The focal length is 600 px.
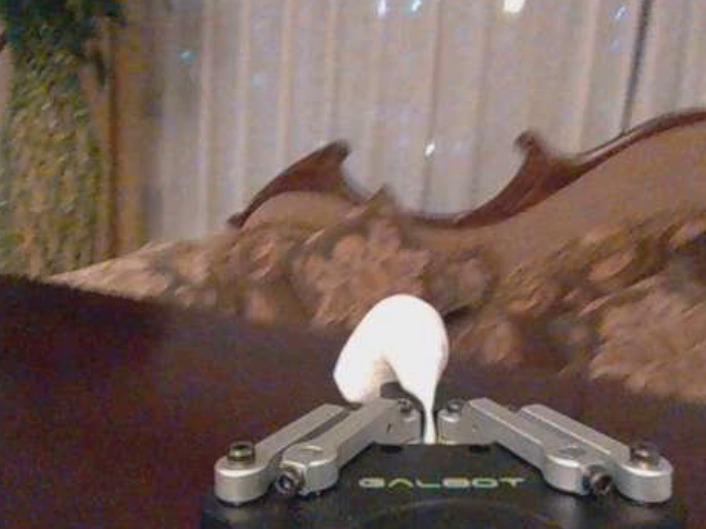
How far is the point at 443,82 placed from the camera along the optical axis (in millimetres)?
2264

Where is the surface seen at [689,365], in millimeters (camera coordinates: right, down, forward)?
(672, 202, 1159)

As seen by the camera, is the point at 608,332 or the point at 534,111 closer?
the point at 608,332

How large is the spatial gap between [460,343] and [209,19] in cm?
182.4

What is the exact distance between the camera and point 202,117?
8.630 feet

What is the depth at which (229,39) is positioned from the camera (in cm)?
251.5

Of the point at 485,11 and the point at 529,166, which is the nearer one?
the point at 529,166

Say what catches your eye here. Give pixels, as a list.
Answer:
- white tissue wad (396, 345)

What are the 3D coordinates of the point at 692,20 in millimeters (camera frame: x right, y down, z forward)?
(1175, -845, 1980)

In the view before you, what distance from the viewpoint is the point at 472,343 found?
1.465m

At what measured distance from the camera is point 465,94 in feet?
7.379

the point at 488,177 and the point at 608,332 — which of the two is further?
the point at 488,177

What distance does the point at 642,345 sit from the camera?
1.204 metres

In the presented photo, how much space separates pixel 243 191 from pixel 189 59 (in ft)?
1.983

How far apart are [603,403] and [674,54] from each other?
6.694 ft

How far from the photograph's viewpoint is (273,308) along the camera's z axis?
1.573m

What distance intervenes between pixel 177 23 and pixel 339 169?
1245mm

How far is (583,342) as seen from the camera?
1.271 m
